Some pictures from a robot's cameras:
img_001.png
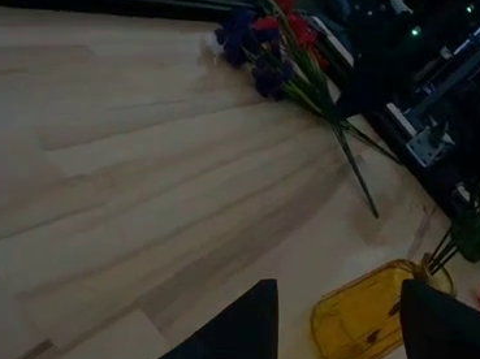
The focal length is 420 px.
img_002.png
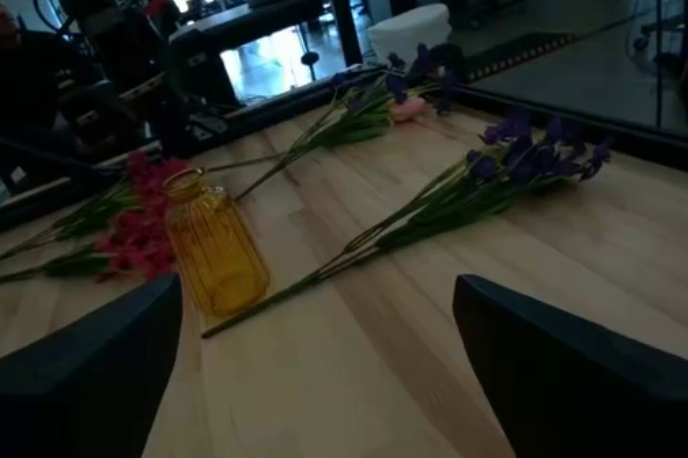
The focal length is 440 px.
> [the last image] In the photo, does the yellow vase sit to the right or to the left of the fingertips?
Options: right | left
left
